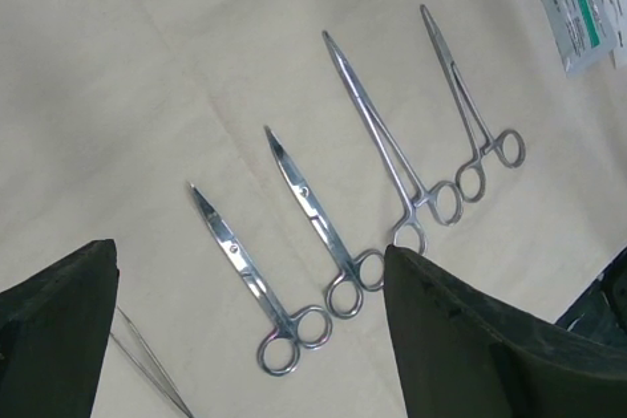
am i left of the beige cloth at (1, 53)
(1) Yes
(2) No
2
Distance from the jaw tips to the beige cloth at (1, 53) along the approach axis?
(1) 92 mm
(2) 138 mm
2
